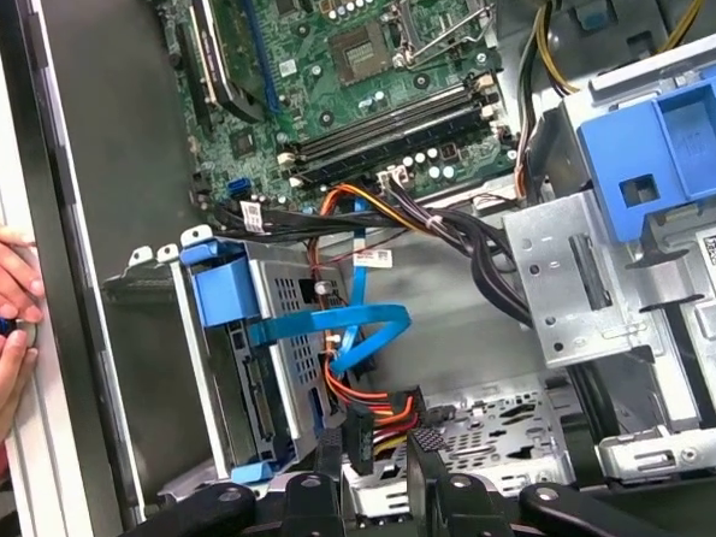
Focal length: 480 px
<question>Estimate the distance from the camera to point [661, 355]. Answer in centimeters.</question>
<answer>17.2 cm.</answer>
<question>What distance separates point [358, 68] from the camera? Answer in centimeters.</question>
<answer>35.8 cm.</answer>
<question>Please report the distance between the lens and point [469, 435]. Answer in centimeters.</question>
<answer>26.9 cm.</answer>
<question>Along the viewing direction, how far away is point [359, 208]? Answer in centimeters.</question>
<answer>31.8 cm.</answer>
